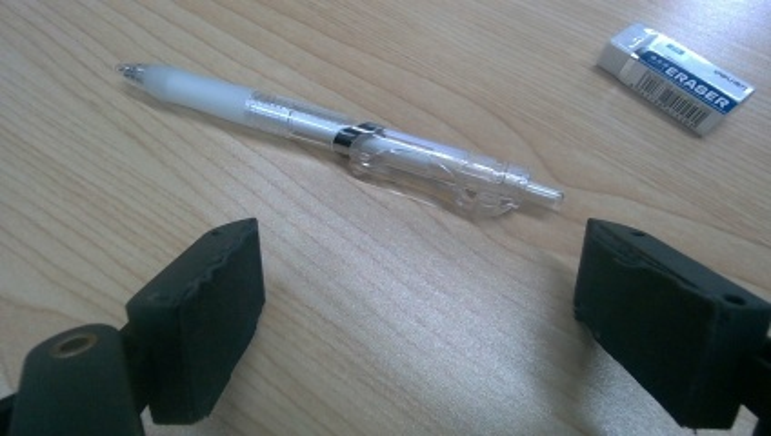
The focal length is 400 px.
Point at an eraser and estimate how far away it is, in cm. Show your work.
Location: (679, 80)
Endpoints: (610, 41), (728, 112)
Apparent size = √((728 − 610)² + (112 − 41)²) = 138 px
Actual size ≈ 4.2 cm
Distance = focal length × actual size ÷ apparent size = 400 × 4.2 ÷ 138 = 12.2 cm
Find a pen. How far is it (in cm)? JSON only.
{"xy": [337, 137], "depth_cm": 11.7}
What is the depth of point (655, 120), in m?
0.131
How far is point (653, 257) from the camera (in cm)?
6.9
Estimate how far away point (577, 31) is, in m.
0.152
